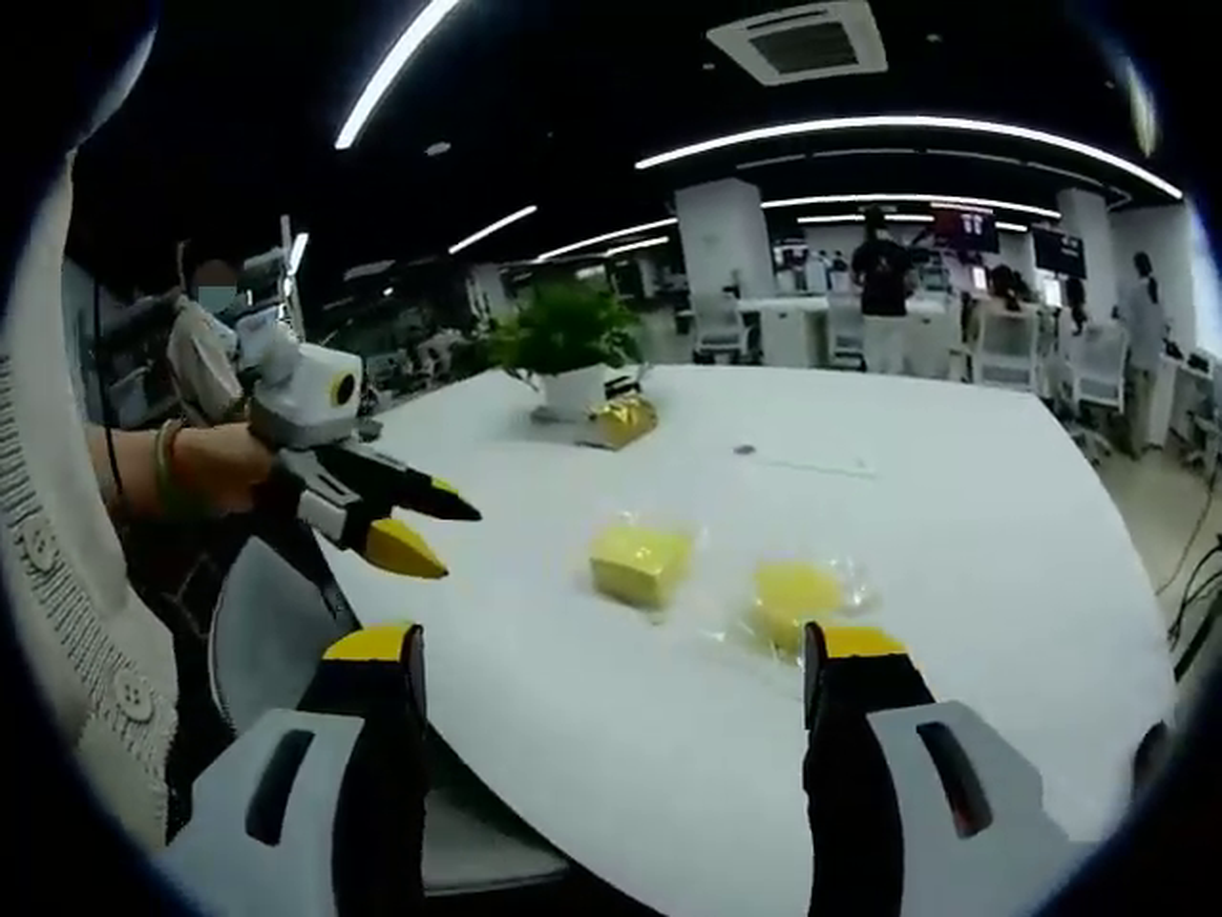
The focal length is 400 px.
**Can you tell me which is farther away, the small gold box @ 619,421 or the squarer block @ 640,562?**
The small gold box, it's more distant.

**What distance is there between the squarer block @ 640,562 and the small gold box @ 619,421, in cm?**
About 42.0 centimeters apart.

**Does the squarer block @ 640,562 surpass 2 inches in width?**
yep

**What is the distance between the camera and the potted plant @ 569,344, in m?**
Estimated at 0.857 meters.

